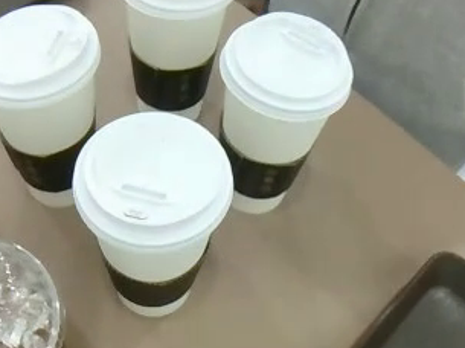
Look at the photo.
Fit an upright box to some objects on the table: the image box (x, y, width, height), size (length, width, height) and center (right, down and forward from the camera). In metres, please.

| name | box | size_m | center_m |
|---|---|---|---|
| white paper coffee cup | [73, 113, 160, 203] | [0.084, 0.079, 0.167] | [-0.053, 0.045, 0.365] |

